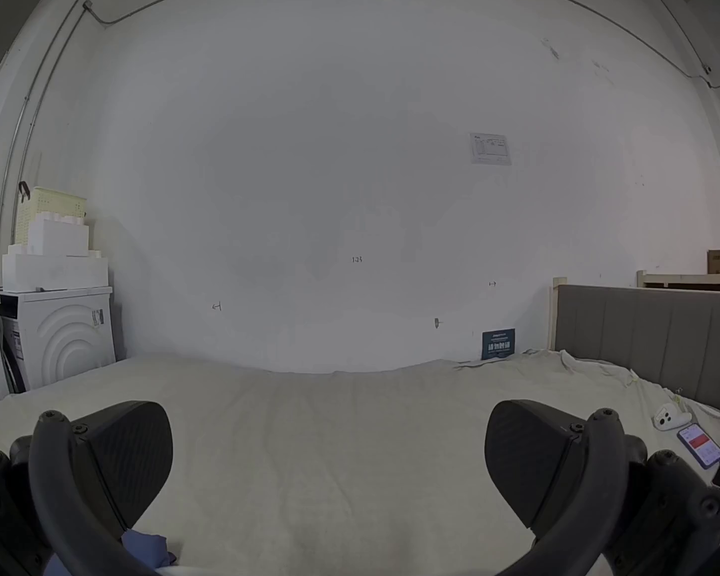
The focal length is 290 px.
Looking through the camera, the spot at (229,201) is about 115.8 centimetres away.
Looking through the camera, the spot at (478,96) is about 115.3 centimetres away.
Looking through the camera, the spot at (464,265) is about 120.4 centimetres away.
